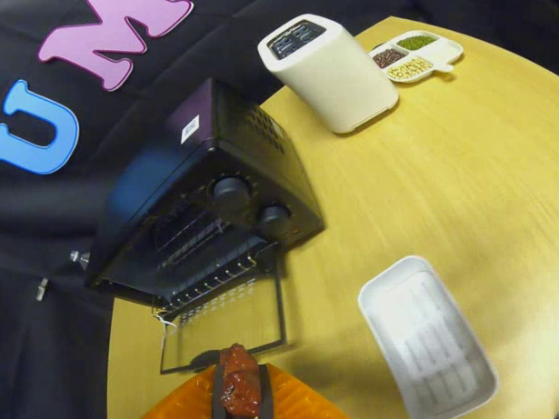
(1) Tell me the distance between the spot at (299, 224) and the spot at (137, 391). [cm] No need to be exact. Answer in a sentence.
Solution: It comes to 57 cm.
(2) Where along the depth axis is the spot at (307, 246), counting from the camera in cm? No need to be exact. Answer in a sentence.
Solution: The spot at (307, 246) sits about 39 cm away.
(3) Say how far the spot at (307, 246) is from the spot at (153, 333). [cm] No need to be exact. Tell me briefly.
Solution: 42 cm
